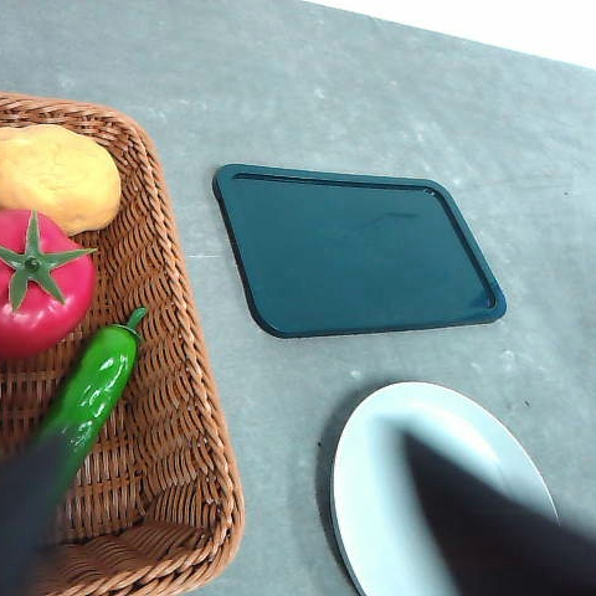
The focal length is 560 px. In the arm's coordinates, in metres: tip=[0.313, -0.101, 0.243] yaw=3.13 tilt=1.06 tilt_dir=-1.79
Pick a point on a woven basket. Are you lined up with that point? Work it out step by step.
Woven basket: at (189, 371)
Where the gripper would land if lowered vertically: (111, 583)
Gap right in the picture ≈ 0.029 m
Gap up in the picture ≈ 0.105 m
Picture right, in the arm's axes = (cos(yaw), sin(yaw)) = (cos(3.13), sin(3.13)) = (-1.000, 0.012)
Picture up, in the arm's axes = (-sin(yaw), cos(yaw)) = (-0.012, -1.000)
Move = gap right × picture right + gap up × picture up = 0.029 × (-1.000, 0.012) + 0.105 × (-0.012, -1.000) = (-0.030, -0.105) m
Target = tip + move = (0.313, -0.101) + (-0.030, -0.105) = (0.283, -0.206) m
Length of the move = √((-0.030)² + (-0.105)²) = 0.109 m
Lined up (within 0.02 m)? 0.109 ≥ 0.02, so no
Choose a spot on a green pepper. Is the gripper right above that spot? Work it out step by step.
Green pepper: at (91, 390)
Where the gripper would land if lowered vertically: (111, 583)
Gap right in the picture ≈ -0.020 m
Gap up in the picture ≈ 0.095 m
Picture right, in the arm's axes = (cos(yaw), sin(yaw)) = (cos(3.13), sin(3.13)) = (-1.000, 0.012)
Picture up, in the arm's axes = (-sin(yaw), cos(yaw)) = (-0.012, -1.000)
Move = gap right × picture right + gap up × picture up = -0.020 × (-1.000, 0.012) + 0.095 × (-0.012, -1.000) = (0.019, -0.095) m
Target = tip + move = (0.313, -0.101) + (0.019, -0.095) = (0.332, -0.196) m
Length of the move = √(0.019² + (-0.095)²) = 0.097 m
Lined up (within 0.02 m)? 0.097 ≥ 0.02, so no
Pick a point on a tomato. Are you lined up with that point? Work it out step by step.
Tomato: at (9, 287)
Where the gripper would land if lowered vertically: (111, 583)
Gap right in the picture ≈ -0.068 m
Gap up in the picture ≈ 0.120 m
Picture right, in the arm's axes = (cos(yaw), sin(yaw)) = (cos(3.13), sin(3.13)) = (-1.000, 0.012)
Picture up, in the arm's axes = (-sin(yaw), cos(yaw)) = (-0.012, -1.000)
Move = gap right × picture right + gap up × picture up = -0.068 × (-1.000, 0.012) + 0.120 × (-0.012, -1.000) = (0.067, -0.121) m
Target = tip + move = (0.313, -0.101) + (0.067, -0.121) = (0.380, -0.222) m
Length of the move = √(0.067² + (-0.121)²) = 0.138 m
Lined up (within 0.02 m)? 0.138 ≥ 0.02, so no
